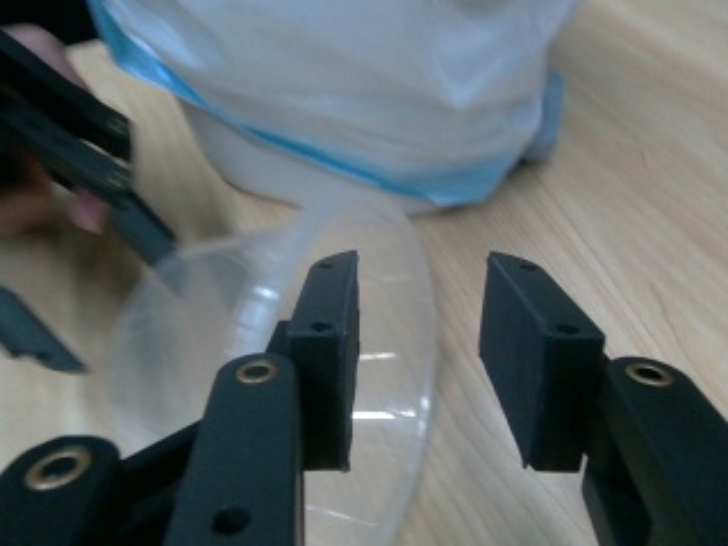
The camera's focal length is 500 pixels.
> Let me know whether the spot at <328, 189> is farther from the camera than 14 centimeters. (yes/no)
yes
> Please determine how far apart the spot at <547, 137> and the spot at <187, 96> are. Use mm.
179 millimeters
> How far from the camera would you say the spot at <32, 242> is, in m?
0.280 meters
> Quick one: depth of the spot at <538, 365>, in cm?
7.6 centimeters
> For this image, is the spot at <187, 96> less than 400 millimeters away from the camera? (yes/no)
yes
